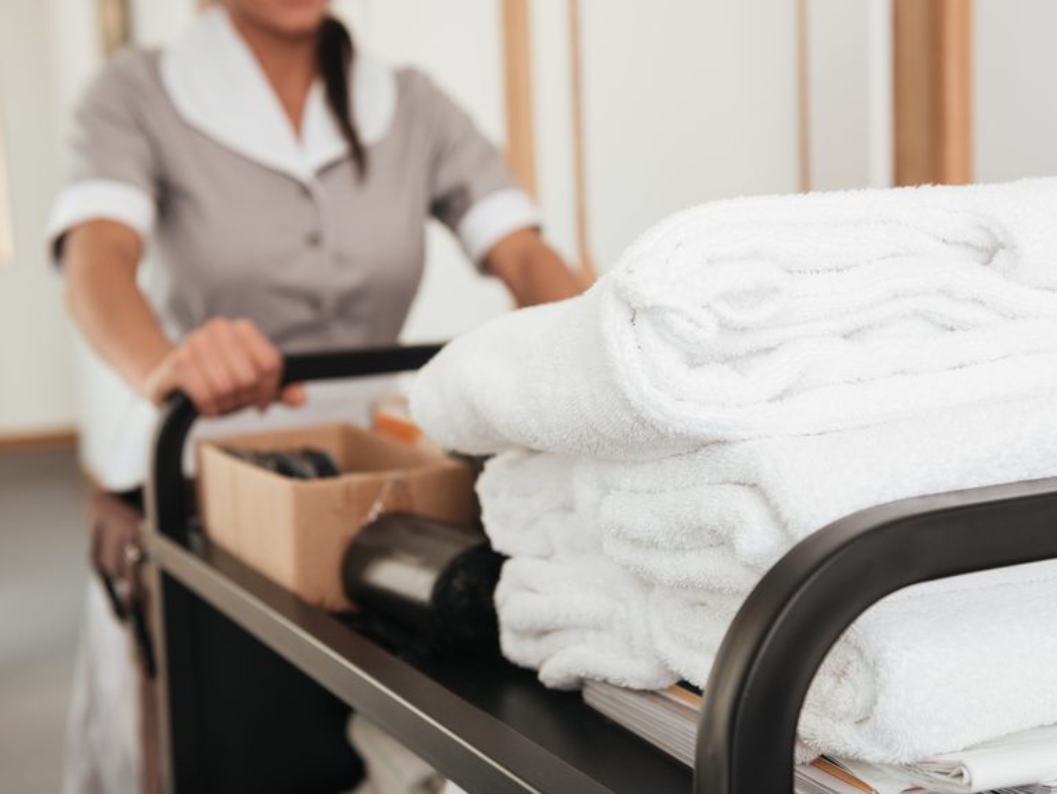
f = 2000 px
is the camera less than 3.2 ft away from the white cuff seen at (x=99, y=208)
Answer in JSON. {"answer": false}
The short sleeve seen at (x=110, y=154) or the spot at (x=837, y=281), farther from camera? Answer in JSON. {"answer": "short sleeve seen at (x=110, y=154)"}
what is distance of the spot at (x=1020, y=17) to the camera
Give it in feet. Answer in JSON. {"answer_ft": 6.2}
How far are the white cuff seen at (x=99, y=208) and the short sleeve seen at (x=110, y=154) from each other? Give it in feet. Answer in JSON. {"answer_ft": 0.3}
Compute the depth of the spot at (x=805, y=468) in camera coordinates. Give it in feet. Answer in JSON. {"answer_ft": 3.2}
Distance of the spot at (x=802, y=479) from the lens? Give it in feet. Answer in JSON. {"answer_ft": 3.2}
